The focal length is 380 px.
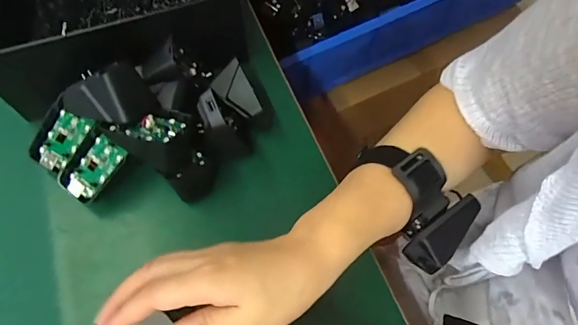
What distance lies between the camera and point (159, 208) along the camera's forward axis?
13.00 inches

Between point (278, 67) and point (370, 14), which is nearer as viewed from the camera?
point (278, 67)

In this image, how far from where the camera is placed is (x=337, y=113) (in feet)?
2.498

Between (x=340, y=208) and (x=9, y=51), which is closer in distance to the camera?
(x=340, y=208)

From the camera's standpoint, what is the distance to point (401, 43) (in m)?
0.761

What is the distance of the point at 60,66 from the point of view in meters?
0.326

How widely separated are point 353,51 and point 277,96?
1.168ft

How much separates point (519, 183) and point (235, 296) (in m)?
0.240

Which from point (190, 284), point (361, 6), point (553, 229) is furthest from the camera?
point (361, 6)

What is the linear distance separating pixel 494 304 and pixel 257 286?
20.5cm

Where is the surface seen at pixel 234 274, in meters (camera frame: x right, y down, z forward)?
(-0.034, 0.069, 0.235)

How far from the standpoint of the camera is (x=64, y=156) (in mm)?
335

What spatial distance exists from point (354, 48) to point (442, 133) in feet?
1.383

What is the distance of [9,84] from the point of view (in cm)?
32.8

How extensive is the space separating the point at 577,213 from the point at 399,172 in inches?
4.35

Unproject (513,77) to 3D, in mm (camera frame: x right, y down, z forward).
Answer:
(139, -52, 236)

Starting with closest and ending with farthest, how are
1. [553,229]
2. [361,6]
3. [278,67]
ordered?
[553,229]
[278,67]
[361,6]

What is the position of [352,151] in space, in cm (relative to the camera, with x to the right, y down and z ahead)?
(13.0, -2.2, 77.9)

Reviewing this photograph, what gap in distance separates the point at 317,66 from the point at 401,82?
185 millimetres

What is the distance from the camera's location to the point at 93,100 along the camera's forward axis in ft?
0.978

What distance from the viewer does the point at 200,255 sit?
259 mm

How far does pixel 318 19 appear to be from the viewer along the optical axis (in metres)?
0.709

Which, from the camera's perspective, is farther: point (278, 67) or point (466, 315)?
point (278, 67)
